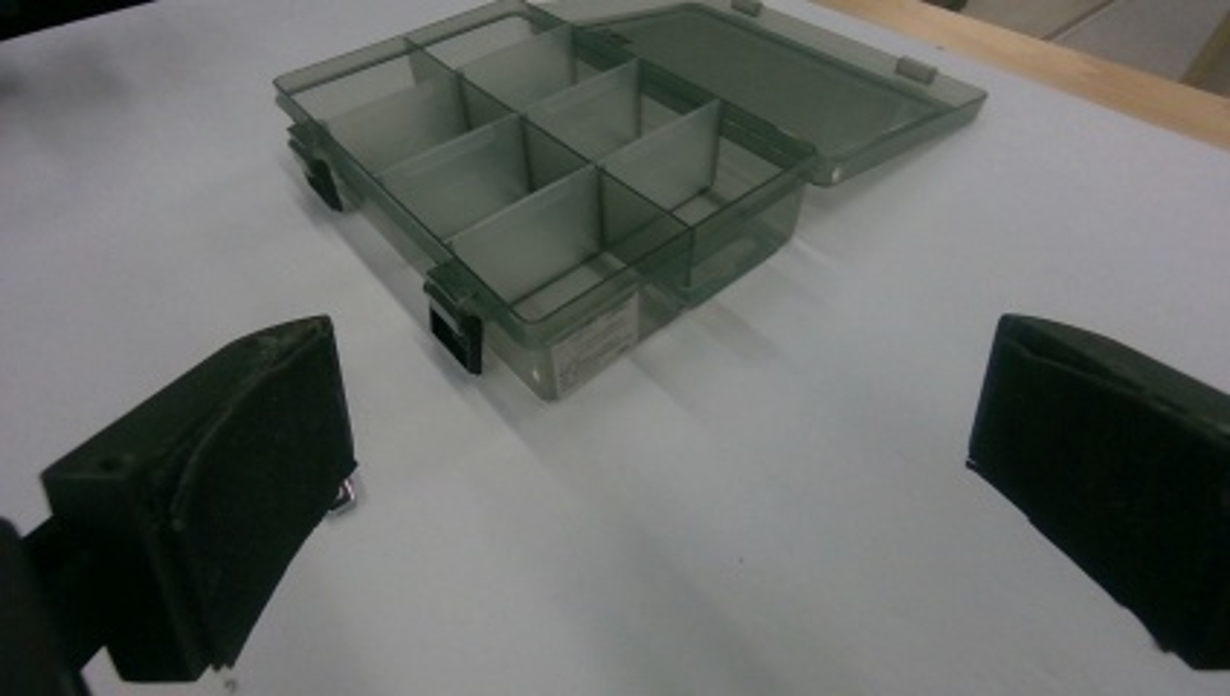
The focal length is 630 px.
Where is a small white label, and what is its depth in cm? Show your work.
Location: (587, 352)
Edges: (555, 373), (637, 318)
Apparent size = √((637 − 555)² + (373 − 318)²) = 99 px
True size ≈ 3.3 cm
Depth = focal length × true size / apparent size = 630 × 3.3 / 99 = 21.0 cm
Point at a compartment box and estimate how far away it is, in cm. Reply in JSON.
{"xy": [558, 152], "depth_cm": 23.8}
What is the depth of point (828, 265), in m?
0.247
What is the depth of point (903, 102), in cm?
31.3
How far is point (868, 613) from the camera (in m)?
0.162
